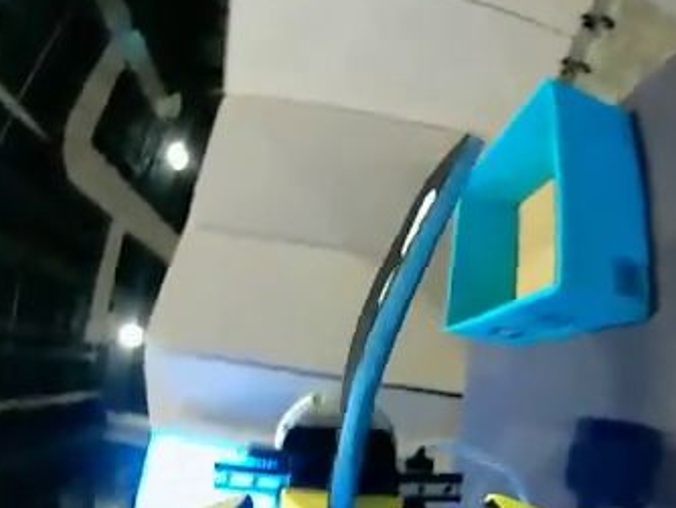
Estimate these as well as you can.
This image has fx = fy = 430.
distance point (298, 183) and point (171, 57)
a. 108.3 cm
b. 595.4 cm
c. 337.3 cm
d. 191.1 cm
c
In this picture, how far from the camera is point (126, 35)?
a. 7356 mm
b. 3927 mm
b
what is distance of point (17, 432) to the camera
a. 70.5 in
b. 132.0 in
b
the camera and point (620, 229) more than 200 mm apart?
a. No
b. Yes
b
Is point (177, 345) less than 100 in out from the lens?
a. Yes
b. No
a
